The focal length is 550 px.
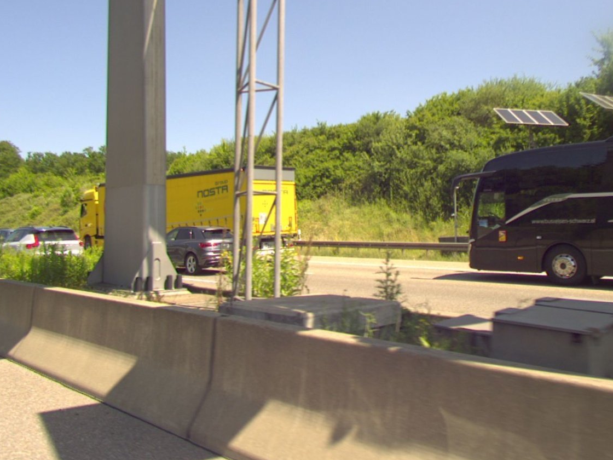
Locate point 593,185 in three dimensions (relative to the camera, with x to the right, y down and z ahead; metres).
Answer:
(6.86, -1.02, 12.55)

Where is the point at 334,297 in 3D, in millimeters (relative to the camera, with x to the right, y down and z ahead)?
(637, 1454, 12091)

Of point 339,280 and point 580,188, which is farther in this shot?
point 339,280

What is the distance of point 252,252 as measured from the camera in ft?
20.1

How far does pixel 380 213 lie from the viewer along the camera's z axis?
3240cm

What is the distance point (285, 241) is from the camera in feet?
19.5

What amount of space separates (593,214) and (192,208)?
17.1 meters

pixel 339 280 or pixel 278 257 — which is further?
pixel 339 280

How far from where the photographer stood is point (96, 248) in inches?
342

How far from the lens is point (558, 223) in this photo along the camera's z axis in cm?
1312

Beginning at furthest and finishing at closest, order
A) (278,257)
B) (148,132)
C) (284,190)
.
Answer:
(148,132)
(278,257)
(284,190)

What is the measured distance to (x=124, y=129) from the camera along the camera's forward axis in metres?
6.64

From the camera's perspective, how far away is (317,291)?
43.1 feet

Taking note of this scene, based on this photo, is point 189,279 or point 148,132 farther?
point 189,279

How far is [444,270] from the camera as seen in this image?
59.6ft

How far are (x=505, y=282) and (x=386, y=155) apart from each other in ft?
70.0

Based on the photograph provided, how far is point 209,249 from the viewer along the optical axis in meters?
17.4

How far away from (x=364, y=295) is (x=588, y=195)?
5887mm

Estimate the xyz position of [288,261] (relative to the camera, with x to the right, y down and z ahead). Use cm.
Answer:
(-18, 31, 554)

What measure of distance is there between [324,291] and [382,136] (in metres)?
22.5

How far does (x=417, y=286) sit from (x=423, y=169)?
61.6 ft

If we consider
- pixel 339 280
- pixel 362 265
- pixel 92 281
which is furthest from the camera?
pixel 362 265

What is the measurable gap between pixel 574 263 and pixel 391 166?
850 inches
